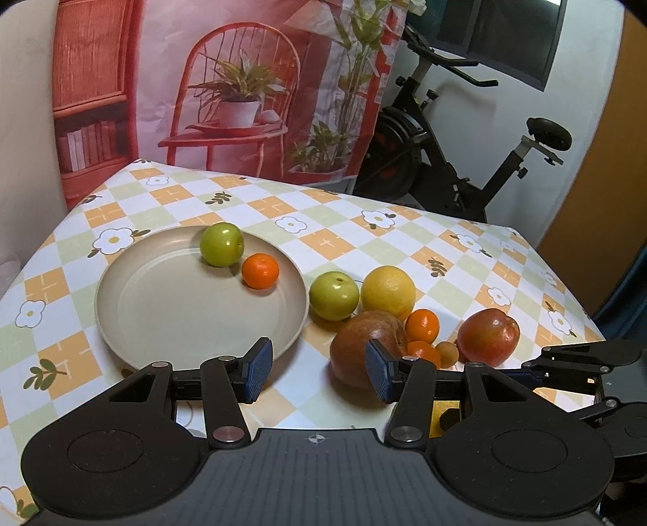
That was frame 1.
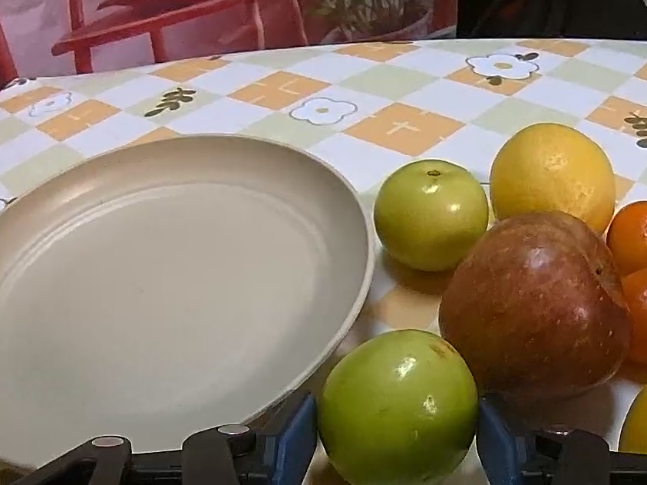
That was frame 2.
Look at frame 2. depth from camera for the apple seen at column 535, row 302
16.0 cm
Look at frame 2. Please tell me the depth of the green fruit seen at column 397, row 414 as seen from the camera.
13.8 cm
